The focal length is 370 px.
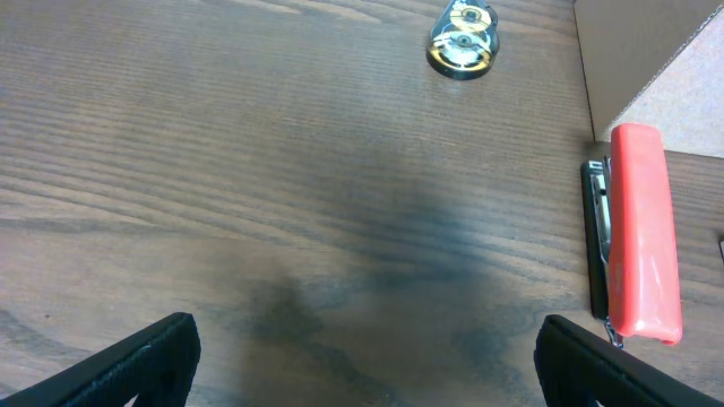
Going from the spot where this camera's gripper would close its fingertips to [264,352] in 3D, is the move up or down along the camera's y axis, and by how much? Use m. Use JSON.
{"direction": "down", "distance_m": 0.033}

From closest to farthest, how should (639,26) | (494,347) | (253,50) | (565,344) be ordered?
(565,344) < (494,347) < (639,26) < (253,50)

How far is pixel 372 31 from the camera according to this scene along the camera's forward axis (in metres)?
0.26

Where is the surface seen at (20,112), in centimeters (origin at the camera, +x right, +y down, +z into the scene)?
(-21.2, -5.6, 22.5)

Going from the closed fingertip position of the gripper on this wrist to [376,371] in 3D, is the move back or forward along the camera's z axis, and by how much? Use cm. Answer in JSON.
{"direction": "forward", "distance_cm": 6.7}

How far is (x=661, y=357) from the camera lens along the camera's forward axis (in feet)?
0.55

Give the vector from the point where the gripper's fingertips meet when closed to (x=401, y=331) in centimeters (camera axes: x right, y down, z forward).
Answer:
(1.8, 2.5, 7.5)

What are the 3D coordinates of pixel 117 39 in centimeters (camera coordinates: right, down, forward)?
(-17.5, -11.6, 25.6)

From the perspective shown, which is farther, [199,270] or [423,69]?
[423,69]

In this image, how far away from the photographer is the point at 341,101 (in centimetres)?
23.3

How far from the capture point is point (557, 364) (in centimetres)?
8.5

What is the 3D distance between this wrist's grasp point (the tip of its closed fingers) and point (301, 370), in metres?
0.08

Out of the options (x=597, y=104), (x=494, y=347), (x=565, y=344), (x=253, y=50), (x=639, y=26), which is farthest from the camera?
(x=253, y=50)

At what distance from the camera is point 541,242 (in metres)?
0.19

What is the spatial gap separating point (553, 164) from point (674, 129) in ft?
0.21

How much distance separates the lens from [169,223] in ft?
0.63

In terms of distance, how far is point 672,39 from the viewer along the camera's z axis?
16.8 centimetres

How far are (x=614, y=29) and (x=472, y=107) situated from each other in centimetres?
9.6

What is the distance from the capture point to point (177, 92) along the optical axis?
9.21 inches

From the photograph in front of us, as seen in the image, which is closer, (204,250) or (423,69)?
(204,250)

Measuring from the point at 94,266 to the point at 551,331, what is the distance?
202 millimetres

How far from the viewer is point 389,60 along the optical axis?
0.25m

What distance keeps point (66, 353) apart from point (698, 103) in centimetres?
32.1

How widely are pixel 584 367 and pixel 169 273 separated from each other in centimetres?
17.7

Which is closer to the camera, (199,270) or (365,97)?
(199,270)

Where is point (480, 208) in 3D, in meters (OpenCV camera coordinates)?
(0.063, 0.003, 0.200)

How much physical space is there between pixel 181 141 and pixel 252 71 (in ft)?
0.22
